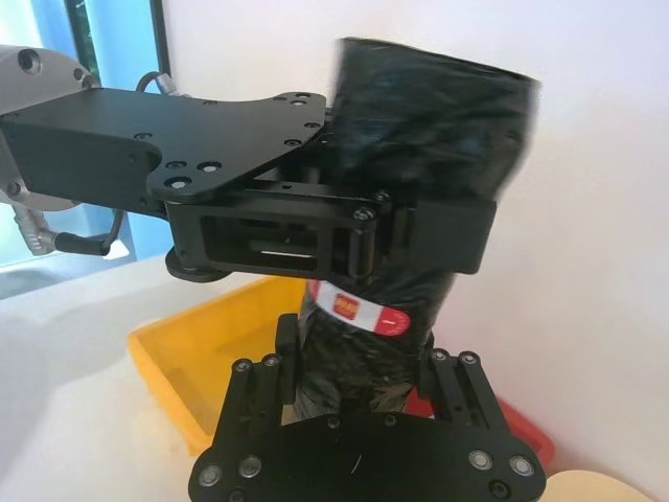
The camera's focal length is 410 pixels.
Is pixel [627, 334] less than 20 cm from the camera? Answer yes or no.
no
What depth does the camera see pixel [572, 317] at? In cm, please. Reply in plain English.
About 31.4 cm.
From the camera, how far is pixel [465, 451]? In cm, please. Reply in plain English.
The depth is 10.6 cm.
